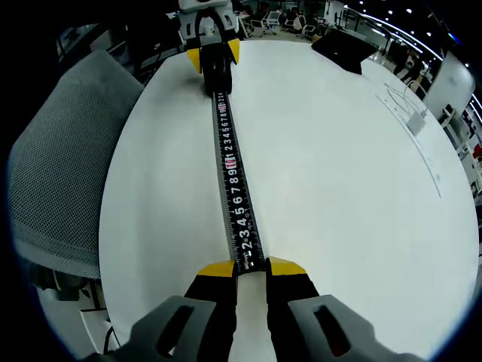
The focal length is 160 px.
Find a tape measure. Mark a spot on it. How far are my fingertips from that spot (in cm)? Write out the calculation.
Where the fingertips would meet: pixel (252, 258), depth: about 12.5 cm
Tape measure: pixel (239, 222), depth: about 13.4 cm
Forward = object depth - fingertip depth = 13.4 - 12.5 = 0.9 cm
Right of the fingertips: about -1.1 cm
Down from the fingertips: about -3.1 cm
Total distance = sqrt(forward^2 + right^2 + down^2) = sqrt(0.9^2 + (-1.1)^2 + (-3.1)^2) = 3.4 cm
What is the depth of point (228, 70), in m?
0.196
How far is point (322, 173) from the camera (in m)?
0.164
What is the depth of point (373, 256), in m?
0.119
